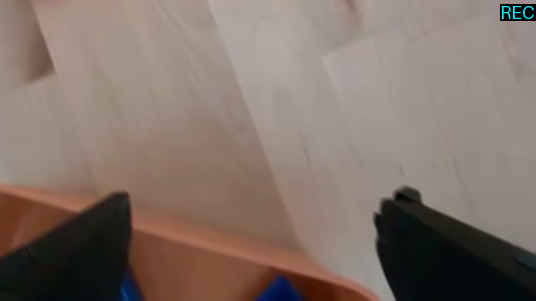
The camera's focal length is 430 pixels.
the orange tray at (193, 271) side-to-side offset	Left 19 mm.
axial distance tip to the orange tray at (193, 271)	101 mm.
